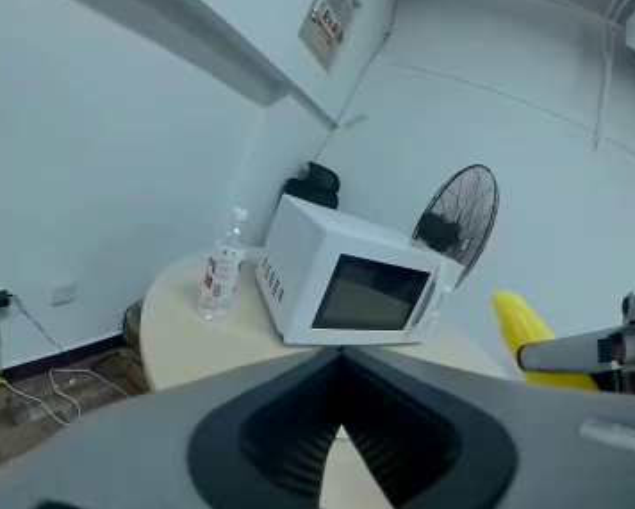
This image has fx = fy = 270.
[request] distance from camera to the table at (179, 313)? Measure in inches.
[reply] 20in or so.
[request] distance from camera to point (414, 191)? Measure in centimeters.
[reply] Looks like 176cm.
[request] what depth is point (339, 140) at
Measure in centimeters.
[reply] The camera is 190cm from point (339, 140).
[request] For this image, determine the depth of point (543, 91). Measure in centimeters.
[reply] Looks like 132cm.
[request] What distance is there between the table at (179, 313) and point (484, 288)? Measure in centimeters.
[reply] approx 184cm
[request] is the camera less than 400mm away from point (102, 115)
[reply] no
